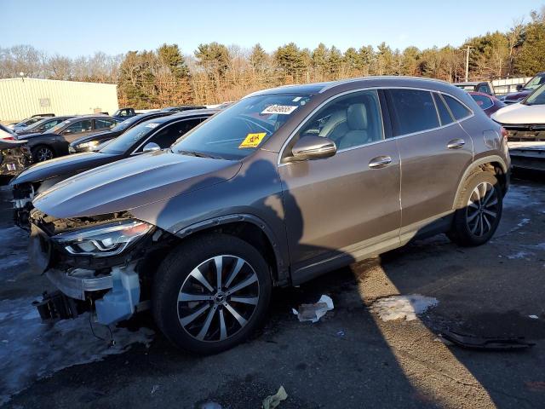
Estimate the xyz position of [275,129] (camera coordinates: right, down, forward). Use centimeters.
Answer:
(2, -59, 342)

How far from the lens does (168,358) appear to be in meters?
3.06

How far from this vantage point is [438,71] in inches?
2618

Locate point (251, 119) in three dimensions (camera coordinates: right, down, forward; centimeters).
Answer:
(-18, -74, 384)

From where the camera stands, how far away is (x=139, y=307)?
111 inches

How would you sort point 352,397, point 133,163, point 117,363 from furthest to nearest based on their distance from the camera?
point 133,163, point 117,363, point 352,397

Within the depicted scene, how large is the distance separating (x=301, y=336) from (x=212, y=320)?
696mm

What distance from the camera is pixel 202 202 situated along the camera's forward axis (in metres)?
2.89

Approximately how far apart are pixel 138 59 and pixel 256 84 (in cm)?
1945

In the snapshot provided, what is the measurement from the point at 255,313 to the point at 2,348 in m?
1.92

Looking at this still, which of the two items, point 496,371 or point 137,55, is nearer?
point 496,371

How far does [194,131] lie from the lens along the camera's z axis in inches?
173

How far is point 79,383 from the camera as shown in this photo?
2826 mm

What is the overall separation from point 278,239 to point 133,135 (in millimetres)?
4425

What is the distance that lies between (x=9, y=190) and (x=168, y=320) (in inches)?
380

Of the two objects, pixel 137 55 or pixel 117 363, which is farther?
pixel 137 55

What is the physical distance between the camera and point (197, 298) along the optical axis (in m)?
2.89

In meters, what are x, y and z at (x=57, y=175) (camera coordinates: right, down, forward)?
(-2.64, -0.36, 5.39)

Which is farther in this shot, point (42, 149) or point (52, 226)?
point (42, 149)

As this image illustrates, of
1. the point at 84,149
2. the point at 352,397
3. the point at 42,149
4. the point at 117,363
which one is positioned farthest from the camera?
the point at 42,149

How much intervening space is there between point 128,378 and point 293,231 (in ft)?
4.90

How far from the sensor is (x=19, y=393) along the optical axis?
108 inches

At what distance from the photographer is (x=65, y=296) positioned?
9.67ft
